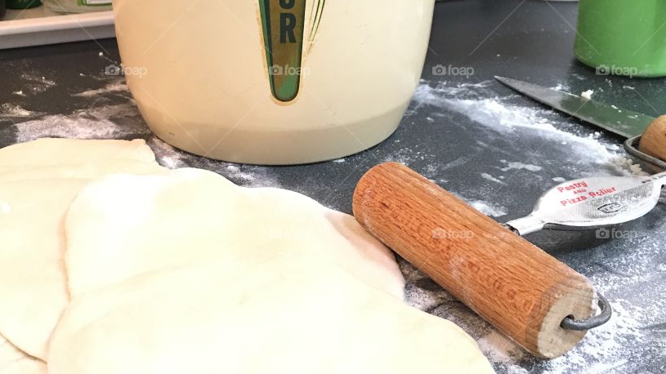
Q1. From the camera, how far is pixel (426, 330)?
A: 0.91m
B: 0.28m
C: 0.50m
D: 0.16m
A1. C

Q2. Does the rolling pin at (475, 258) lie beyond 0.7m of the camera?
A: No
B: Yes
A2. A

Q3. Estimate the extra distance from the camera to pixel (96, 28) compared with pixel (251, 227).
A: 0.22m
B: 0.38m
C: 0.13m
D: 0.66m
A3. A

Q4. I want to know how far pixel (78, 119) is from the camera.
A: 0.68m
B: 1.48m
A4. A

